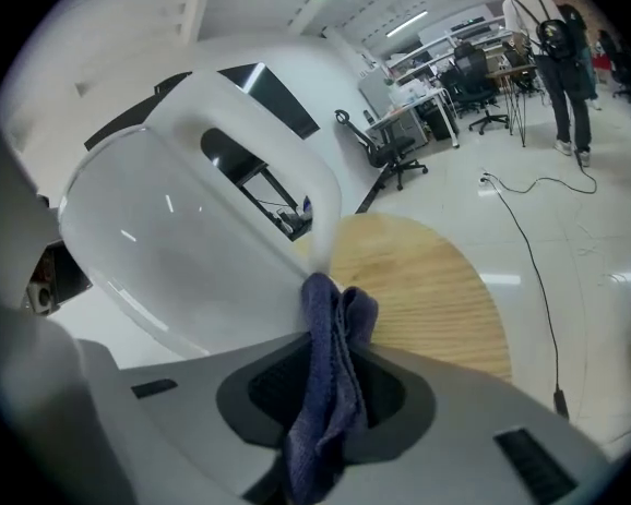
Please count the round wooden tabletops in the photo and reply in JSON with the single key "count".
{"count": 1}
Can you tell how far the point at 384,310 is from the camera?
5.4 inches.
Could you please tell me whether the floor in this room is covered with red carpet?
No, the floor is made of shiny, pale tiles.
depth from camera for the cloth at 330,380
3.1 inches.
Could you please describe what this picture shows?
A gripper holds a dark bluish-purple cloth near a large white kettle and a round wooden tabletop, with office chairs, desks and people in the bright room behind.
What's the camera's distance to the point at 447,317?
3.8 inches.
